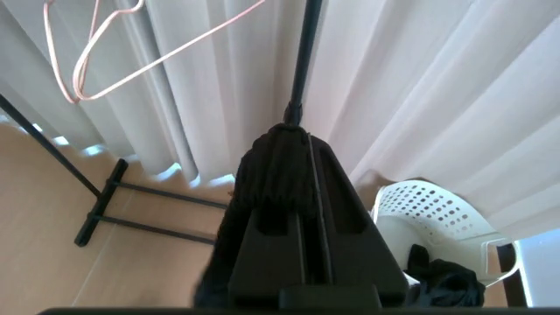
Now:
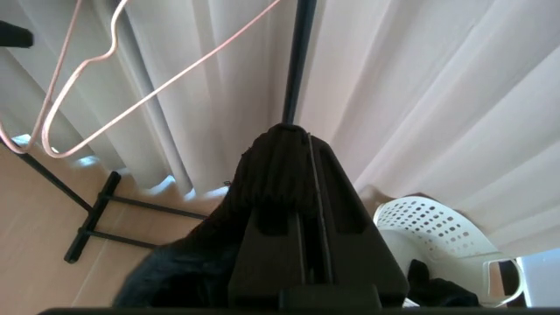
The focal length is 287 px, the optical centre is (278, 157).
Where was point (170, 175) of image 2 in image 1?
[176, 162]
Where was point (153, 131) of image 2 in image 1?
[161, 117]
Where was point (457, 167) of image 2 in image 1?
[456, 148]
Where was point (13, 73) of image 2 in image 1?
[27, 59]
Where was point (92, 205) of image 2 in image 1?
[100, 190]
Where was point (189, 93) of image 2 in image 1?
[198, 76]
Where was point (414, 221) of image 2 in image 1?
[414, 206]
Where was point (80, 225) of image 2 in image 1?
[89, 210]
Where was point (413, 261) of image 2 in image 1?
[413, 246]
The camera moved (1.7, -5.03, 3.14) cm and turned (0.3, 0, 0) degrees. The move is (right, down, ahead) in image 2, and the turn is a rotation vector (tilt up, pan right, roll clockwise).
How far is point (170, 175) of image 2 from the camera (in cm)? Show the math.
Same point in image 1: (176, 162)
Lens distortion: small
Corrected for the turn = (176, 162) rotated by (-0.3, 0, 0) degrees = (176, 164)
Shift in y = 164 - 175 = -11 px
Pixels from centre = 164 - 157 = 7 px
Depth = (focal length · move down - pixels from centre · move ahead) / shift = (287 · (-5.03) - 7 · 3.14) / (-11) = (-1443.61 - 21.98) / (-11) = -1465.59 / (-11) = 133.2 cm
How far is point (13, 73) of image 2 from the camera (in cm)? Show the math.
Same point in image 1: (27, 59)
Lens distortion: small
Corrected for the turn = (27, 59) rotated by (-0.3, 0, 0) degrees = (27, 61)
Shift in x = 27 - 13 = 14 px
Pixels from centre = 27 - 278 = -251 px
Depth = (focal length · move right - pixels from centre · move ahead) / shift = (287 · 1.7 - (-251) · 3.14) / 14 = (487.9 - (-788.14)) / 14 = 1276.04 / 14 = 91.1 cm
